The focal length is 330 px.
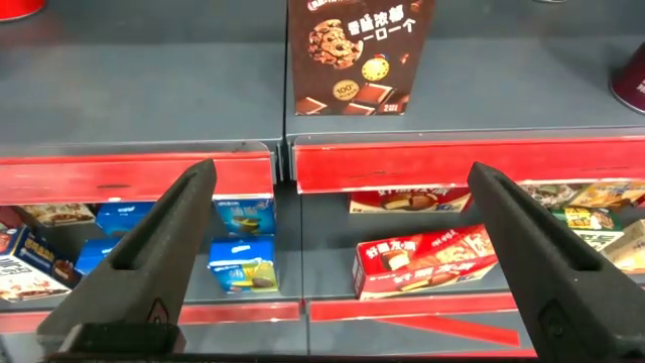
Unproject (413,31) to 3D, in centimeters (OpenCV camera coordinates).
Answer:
(6.0, -9.6, 21.1)

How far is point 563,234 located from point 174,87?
11.87 inches

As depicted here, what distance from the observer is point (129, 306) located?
0.068 m

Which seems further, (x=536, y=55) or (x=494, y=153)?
(x=536, y=55)

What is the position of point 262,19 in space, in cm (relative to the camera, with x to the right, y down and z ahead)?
(-6.4, -17.8, 36.2)

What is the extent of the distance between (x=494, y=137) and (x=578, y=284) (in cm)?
21.5

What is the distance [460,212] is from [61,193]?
65.7 cm

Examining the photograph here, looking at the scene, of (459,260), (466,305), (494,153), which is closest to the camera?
(494,153)

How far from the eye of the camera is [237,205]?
1.854ft

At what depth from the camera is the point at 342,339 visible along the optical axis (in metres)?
0.850

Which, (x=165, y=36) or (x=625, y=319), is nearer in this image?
(x=625, y=319)

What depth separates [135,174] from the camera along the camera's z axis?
0.842 ft

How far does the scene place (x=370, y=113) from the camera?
0.881 ft

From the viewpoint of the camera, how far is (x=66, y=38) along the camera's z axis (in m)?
0.338

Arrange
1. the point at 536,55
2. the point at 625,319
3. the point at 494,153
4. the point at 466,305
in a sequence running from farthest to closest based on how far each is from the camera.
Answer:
the point at 466,305
the point at 536,55
the point at 494,153
the point at 625,319

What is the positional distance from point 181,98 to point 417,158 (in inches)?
8.14

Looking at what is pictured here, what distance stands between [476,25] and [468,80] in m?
0.102

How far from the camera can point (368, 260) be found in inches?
20.48

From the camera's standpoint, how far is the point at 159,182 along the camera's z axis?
0.260m

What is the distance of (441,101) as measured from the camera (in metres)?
0.283

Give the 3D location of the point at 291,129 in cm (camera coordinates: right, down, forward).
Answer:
(-2.3, -4.0, 26.1)

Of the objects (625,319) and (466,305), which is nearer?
(625,319)

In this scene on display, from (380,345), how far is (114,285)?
2.981 ft
